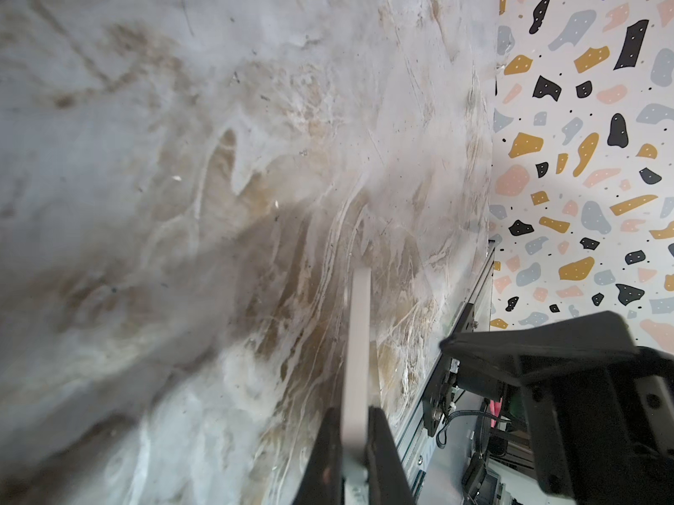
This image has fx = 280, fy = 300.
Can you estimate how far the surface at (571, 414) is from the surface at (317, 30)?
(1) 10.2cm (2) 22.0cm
(2) 22.0cm
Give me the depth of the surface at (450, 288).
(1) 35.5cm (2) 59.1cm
(1) 35.5cm
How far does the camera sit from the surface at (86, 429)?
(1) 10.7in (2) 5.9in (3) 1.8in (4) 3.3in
(4) 3.3in
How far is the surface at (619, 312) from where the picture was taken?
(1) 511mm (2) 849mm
(1) 511mm
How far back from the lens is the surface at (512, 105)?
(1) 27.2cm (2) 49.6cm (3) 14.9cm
(2) 49.6cm
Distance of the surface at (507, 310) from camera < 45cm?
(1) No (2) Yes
(1) No
